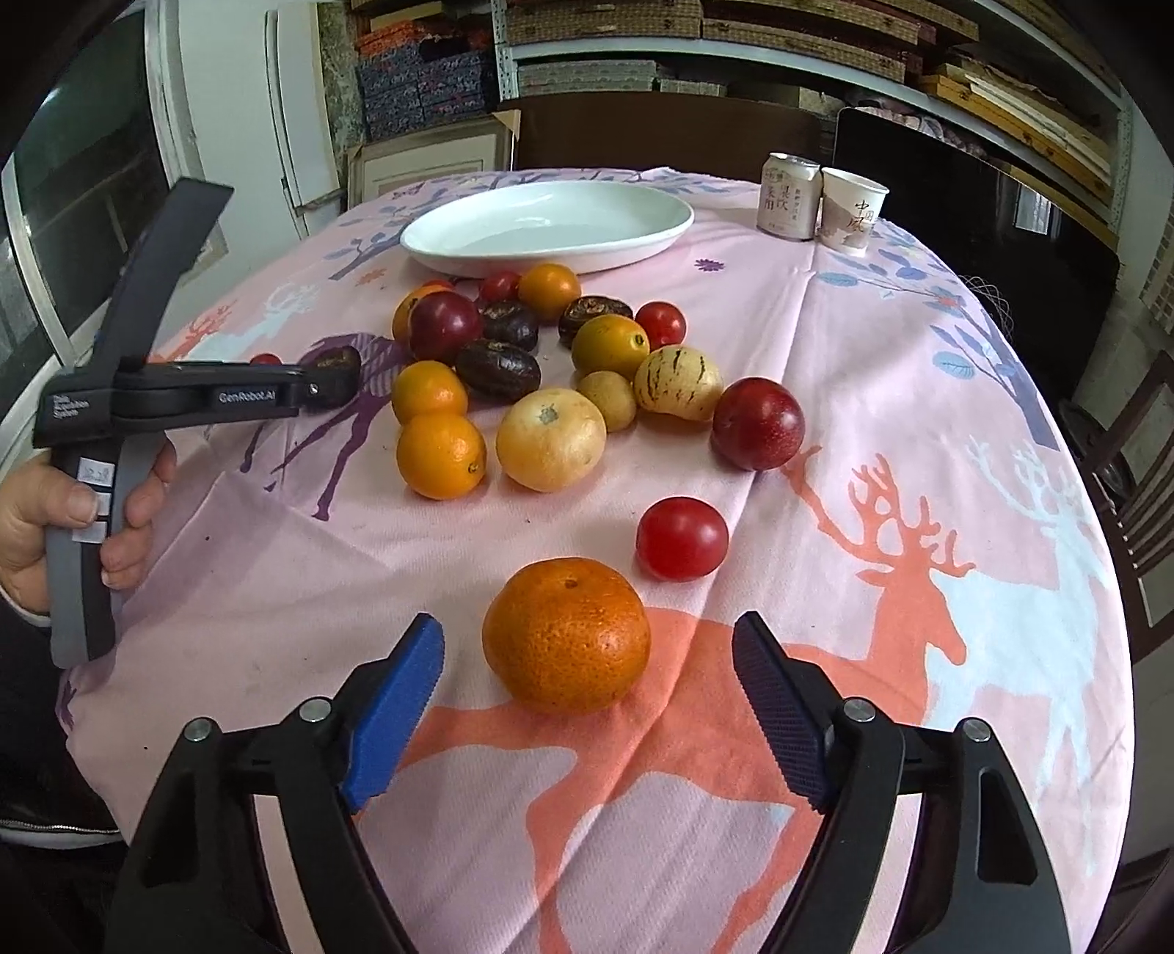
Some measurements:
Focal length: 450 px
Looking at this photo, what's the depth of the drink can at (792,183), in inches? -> 13.0 in
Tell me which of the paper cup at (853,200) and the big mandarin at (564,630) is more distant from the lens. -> the paper cup
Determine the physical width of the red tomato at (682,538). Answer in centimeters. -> 3.1 cm
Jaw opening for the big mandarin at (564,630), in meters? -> 0.045 m
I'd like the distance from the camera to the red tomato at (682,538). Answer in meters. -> 0.143 m
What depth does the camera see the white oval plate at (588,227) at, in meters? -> 0.374 m
